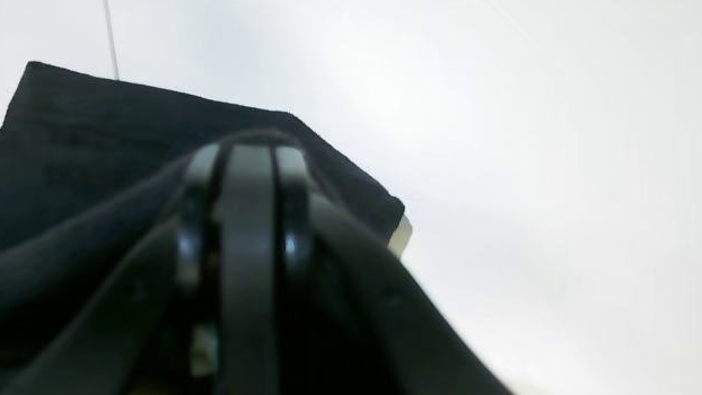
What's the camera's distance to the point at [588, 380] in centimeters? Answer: 21.4 centimeters.
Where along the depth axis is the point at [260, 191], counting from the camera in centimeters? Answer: 10.0 centimeters.
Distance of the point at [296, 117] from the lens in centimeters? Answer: 23.2 centimeters.
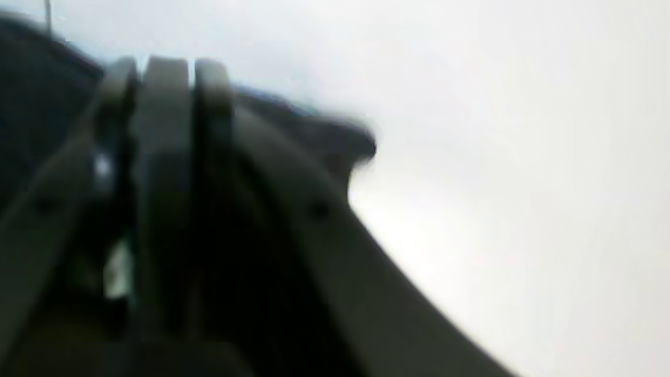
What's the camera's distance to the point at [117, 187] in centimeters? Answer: 9.0 centimeters.
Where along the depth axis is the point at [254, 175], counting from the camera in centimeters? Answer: 8.9 centimeters.
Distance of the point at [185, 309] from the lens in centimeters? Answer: 9.7 centimeters.
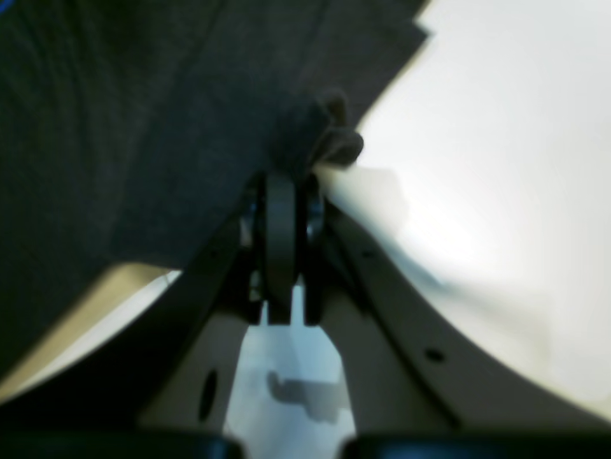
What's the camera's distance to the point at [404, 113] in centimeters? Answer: 17.5 centimeters.
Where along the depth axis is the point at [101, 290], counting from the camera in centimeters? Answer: 19.5 centimeters.
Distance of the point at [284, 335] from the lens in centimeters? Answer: 19.4 centimeters.
